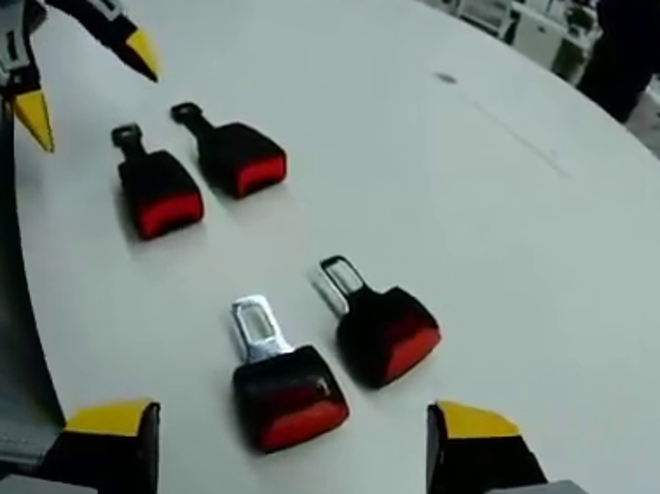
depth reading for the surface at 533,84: 698 millimeters
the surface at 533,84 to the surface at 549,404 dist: 741 millimeters
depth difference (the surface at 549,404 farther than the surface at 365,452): 37 millimeters
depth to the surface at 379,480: 174 millimeters
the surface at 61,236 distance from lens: 224 millimeters
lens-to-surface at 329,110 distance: 403 millimeters
